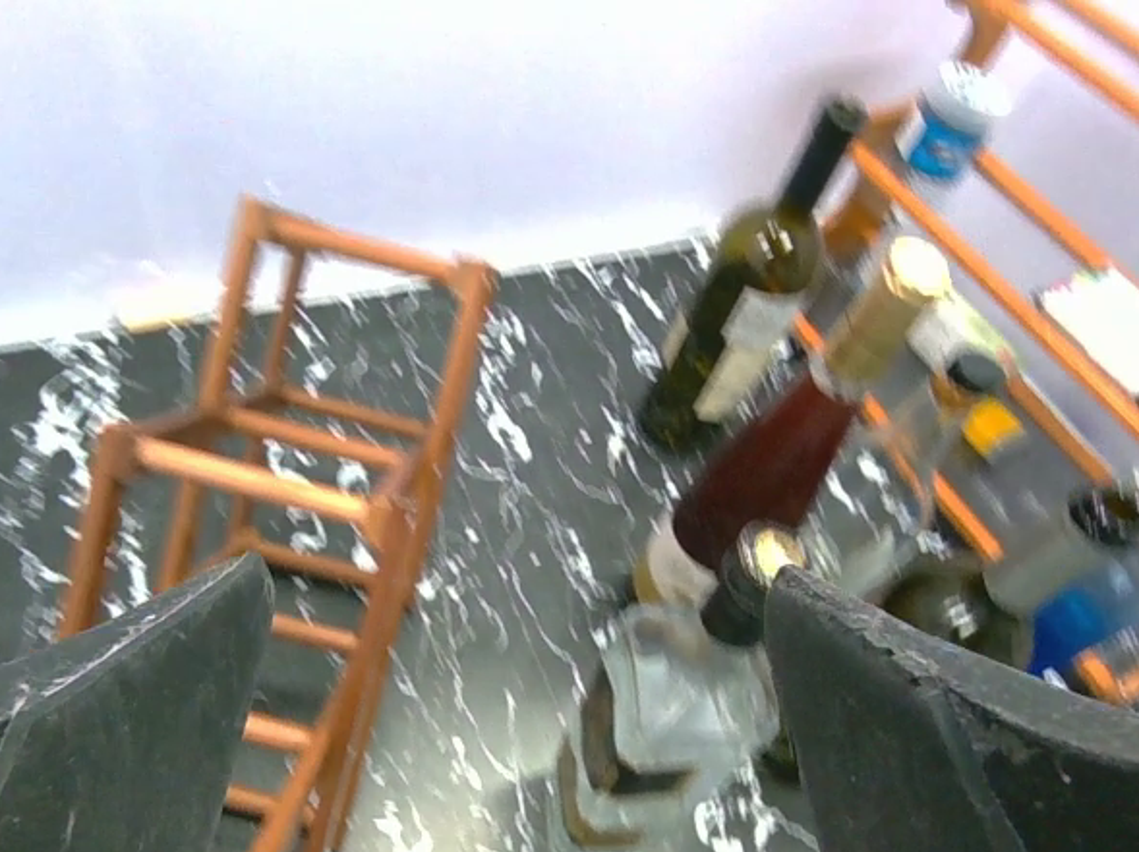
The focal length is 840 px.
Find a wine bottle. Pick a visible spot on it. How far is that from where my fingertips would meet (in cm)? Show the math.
Where the fingertips would meet: at (511, 571), depth ≈ 14.9 cm
Wine bottle: at (724, 339), depth ≈ 58.7 cm
Forward = object depth - fingertip depth = 58.7 - 14.9 = 43.8 cm
Right of the fingertips ≈ 14.3 cm
Down from the fingertips ≈ -11.1 cm
Straight-line distance = sqrt(forward^2 + right^2 + down^2) = sqrt(43.8^2 + 14.3^2 + (-11.1)^2) = 47.4 cm
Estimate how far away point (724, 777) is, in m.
0.38
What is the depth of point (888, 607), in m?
0.43
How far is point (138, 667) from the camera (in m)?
0.10
